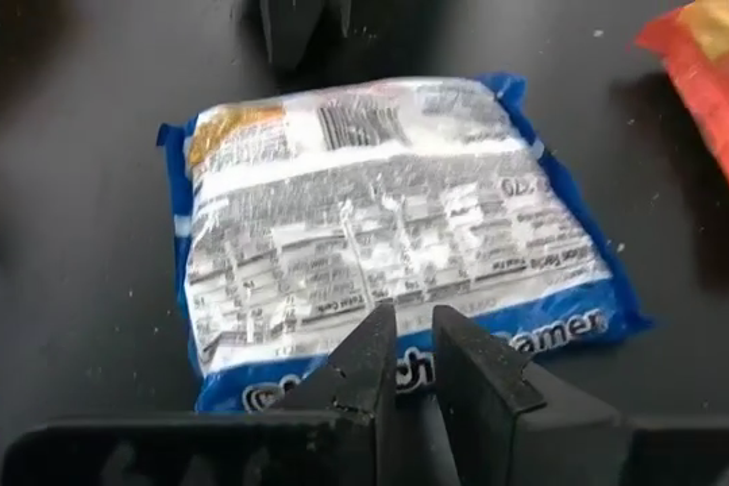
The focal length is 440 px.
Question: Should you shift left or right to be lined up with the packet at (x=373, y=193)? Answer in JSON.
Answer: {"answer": "left"}

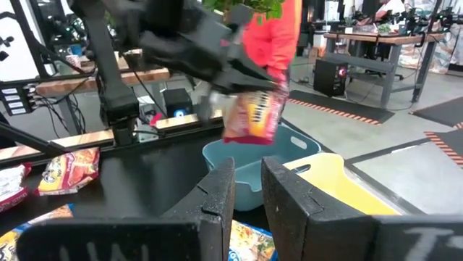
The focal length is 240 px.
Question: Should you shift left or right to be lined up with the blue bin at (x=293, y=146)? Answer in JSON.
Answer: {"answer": "right"}

